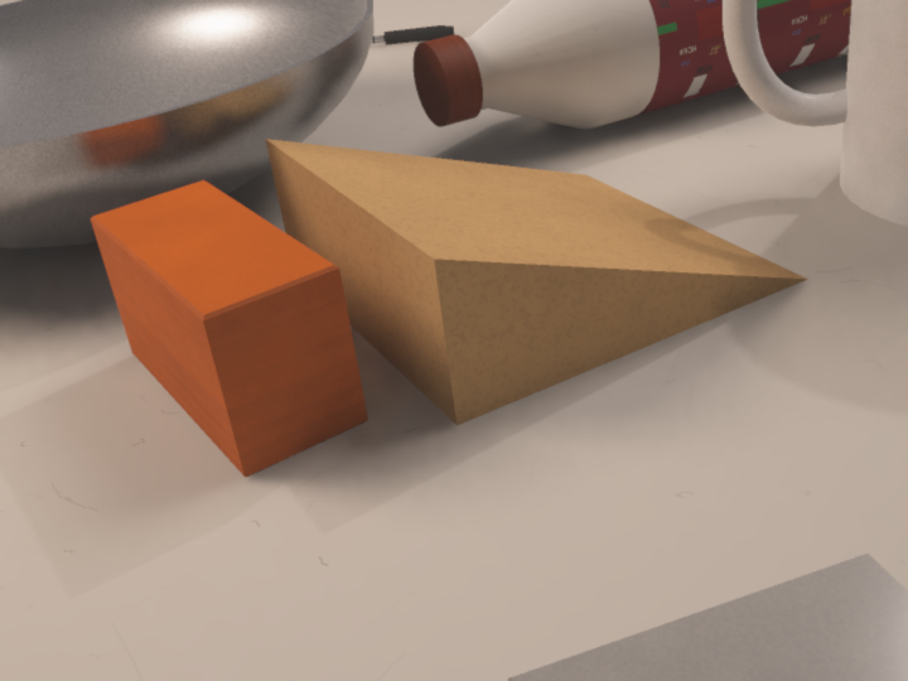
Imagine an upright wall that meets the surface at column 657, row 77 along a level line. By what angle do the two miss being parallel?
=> 17 degrees
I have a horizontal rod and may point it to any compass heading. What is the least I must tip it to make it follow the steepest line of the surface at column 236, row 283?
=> 0 degrees
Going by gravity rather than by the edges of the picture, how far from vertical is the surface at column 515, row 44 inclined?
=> 36 degrees
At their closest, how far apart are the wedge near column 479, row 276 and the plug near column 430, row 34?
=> 20.6 cm
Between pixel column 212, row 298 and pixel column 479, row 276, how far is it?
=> 5.8 cm
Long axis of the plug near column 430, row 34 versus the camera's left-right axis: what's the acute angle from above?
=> 0 degrees
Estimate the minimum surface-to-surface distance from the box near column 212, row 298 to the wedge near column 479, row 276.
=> 1.6 cm
